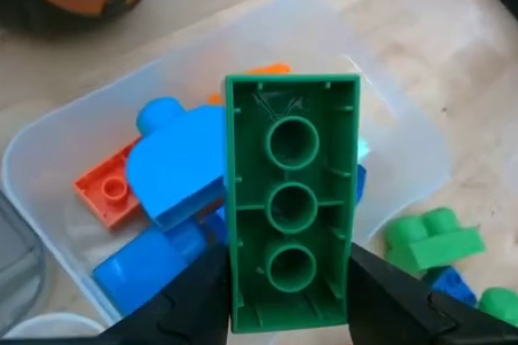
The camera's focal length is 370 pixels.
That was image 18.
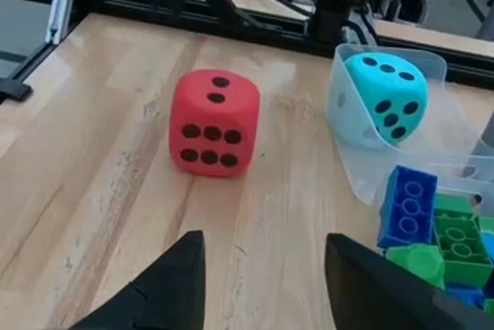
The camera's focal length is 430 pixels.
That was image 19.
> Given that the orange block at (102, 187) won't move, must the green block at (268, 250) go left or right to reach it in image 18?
left
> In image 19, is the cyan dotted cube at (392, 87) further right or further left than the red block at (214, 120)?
right
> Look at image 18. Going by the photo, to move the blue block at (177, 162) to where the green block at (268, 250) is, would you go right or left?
right
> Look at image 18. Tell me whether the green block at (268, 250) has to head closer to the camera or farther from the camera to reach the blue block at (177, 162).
farther
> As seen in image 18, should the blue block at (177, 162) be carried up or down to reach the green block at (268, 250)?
down
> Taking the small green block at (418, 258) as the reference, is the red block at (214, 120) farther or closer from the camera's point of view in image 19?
farther
